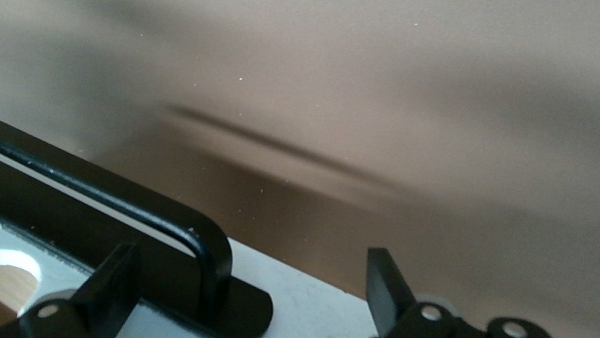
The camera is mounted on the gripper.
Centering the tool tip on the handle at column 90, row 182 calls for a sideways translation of 0.067 m left.
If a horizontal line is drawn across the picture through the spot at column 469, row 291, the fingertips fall above it.
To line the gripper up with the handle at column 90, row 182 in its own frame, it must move 0.033 m up.
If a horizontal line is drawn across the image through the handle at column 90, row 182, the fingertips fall below it.
